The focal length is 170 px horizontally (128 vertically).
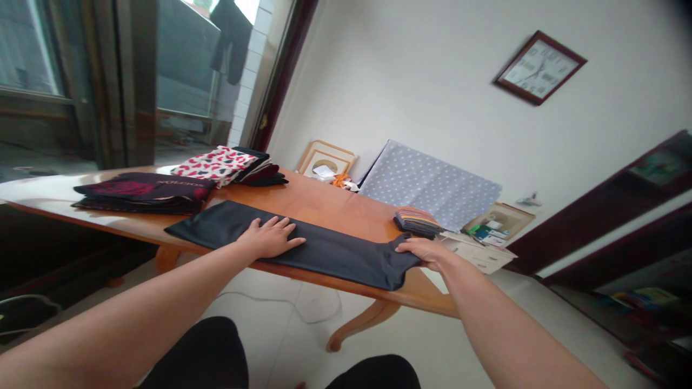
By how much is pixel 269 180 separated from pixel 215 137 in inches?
52.33

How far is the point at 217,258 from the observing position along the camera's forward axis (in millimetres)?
259

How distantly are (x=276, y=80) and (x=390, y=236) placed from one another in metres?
1.503

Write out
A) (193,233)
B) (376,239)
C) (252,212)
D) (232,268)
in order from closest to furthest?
(232,268) < (193,233) < (252,212) < (376,239)

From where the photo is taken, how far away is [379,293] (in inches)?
16.11

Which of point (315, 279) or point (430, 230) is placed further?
point (430, 230)

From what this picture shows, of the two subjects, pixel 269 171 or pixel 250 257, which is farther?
pixel 269 171

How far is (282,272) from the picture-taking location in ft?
1.230

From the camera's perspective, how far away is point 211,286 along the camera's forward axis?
9.33 inches

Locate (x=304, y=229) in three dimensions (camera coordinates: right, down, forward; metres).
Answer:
(-0.129, 0.119, 0.511)

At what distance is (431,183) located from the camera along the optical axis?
1.640 meters

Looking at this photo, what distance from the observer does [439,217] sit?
1845 mm

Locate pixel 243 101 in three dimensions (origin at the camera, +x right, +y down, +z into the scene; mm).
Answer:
(-761, -955, 1263)

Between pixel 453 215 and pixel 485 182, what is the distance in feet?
1.702

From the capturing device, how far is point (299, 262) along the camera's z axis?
0.398 m

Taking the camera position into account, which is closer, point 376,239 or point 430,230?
point 376,239

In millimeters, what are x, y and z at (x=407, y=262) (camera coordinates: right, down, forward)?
(134, 188, 387)

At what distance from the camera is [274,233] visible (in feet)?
1.281

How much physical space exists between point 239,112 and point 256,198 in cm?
124.0

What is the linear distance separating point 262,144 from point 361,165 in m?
0.902

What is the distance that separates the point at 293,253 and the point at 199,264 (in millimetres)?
196

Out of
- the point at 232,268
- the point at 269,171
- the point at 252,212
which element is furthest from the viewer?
the point at 269,171

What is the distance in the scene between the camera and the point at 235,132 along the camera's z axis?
1397 millimetres
